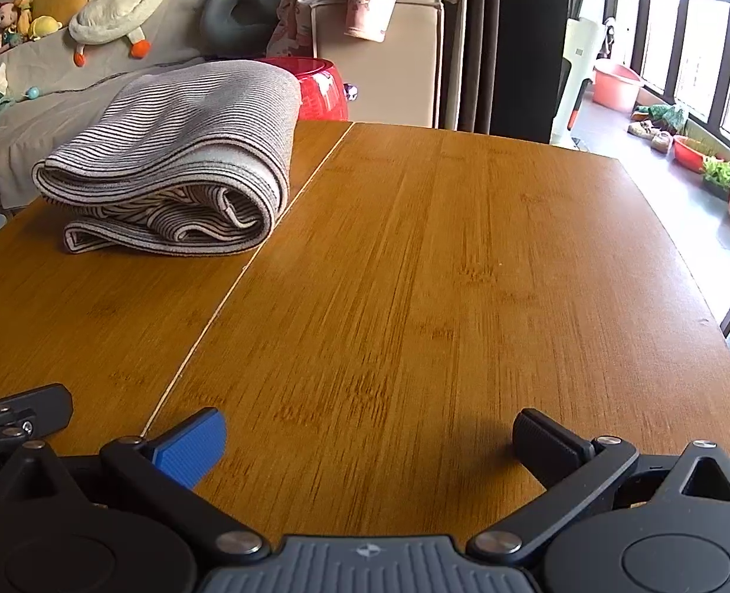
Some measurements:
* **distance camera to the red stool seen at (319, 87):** 53.8 centimetres
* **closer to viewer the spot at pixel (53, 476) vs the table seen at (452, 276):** the spot at pixel (53, 476)
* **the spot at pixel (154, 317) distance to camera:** 20.1 centimetres
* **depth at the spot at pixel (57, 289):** 21.9 centimetres
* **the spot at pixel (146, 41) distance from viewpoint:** 125.4 centimetres
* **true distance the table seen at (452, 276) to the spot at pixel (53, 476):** 19.7 centimetres
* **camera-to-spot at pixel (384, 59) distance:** 71.6 centimetres
